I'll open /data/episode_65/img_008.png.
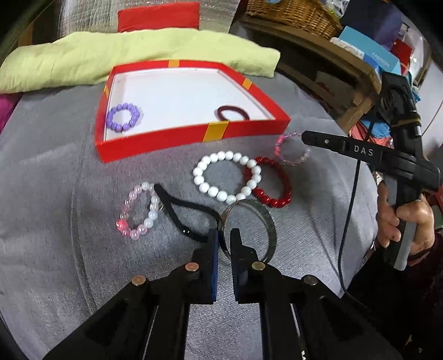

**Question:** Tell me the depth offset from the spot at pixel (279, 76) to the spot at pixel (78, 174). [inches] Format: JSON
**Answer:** {"estimate_in": -13.8}

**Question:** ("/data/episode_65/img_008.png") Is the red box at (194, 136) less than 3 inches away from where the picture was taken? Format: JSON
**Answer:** {"estimate": false}

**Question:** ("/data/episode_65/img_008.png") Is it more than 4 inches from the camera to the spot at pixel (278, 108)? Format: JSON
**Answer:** {"estimate": true}

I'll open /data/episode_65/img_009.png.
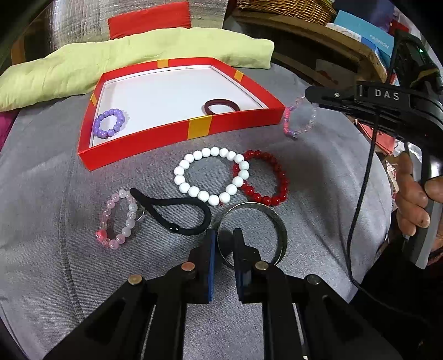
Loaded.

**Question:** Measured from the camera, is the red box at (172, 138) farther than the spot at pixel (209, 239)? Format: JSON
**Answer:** {"estimate": true}

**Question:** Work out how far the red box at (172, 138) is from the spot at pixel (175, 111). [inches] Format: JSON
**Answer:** {"estimate_in": 2.5}

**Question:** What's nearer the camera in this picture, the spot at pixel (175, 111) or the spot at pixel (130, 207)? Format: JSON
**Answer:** {"estimate": "spot at pixel (130, 207)"}

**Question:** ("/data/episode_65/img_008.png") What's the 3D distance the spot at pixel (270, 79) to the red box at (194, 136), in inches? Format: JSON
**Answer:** {"estimate_in": 17.8}

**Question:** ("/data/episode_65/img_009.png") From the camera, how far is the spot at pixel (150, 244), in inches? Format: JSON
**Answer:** {"estimate_in": 4.8}

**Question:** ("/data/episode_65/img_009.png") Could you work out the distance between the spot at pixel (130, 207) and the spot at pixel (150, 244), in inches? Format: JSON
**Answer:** {"estimate_in": 1.5}

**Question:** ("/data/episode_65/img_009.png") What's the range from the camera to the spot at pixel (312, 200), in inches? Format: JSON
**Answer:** {"estimate_in": 6.6}

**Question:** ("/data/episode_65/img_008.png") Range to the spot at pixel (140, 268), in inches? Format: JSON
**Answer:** {"estimate_in": 4.4}

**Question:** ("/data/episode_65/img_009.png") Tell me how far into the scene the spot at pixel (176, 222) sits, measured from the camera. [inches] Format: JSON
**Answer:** {"estimate_in": 5.2}

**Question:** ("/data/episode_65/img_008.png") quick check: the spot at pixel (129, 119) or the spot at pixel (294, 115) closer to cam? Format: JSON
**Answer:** {"estimate": "spot at pixel (129, 119)"}

